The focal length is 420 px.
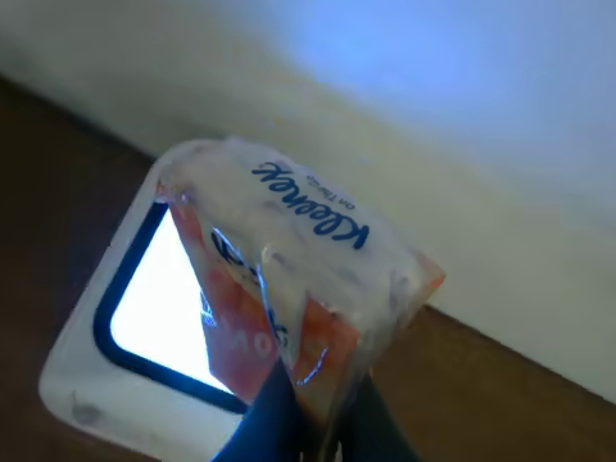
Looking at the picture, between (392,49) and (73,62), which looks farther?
(73,62)

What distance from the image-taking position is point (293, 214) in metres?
0.088

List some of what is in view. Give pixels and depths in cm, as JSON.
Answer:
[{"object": "scanner", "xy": [85, 379], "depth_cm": 15.1}, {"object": "orange pack", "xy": [290, 270], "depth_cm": 7.8}]

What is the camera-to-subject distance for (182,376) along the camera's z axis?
0.519ft

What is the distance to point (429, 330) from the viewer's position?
0.908 ft

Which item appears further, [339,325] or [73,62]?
[73,62]

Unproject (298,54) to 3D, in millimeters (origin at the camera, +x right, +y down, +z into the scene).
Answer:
(-4, -70, 166)

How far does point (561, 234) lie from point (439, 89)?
0.093 meters

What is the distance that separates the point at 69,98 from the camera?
0.248m

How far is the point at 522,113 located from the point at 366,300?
119 millimetres

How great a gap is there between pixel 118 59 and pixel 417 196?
0.161m

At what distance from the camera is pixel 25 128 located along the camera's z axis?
25.7 centimetres

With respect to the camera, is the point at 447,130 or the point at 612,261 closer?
the point at 447,130

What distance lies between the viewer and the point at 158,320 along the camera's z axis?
0.161 m

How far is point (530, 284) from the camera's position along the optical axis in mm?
224

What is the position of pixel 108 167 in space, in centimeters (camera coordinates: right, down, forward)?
(-12.5, -4.0, 26.1)

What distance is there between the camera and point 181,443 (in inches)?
6.06

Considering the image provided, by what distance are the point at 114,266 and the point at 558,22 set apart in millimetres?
176
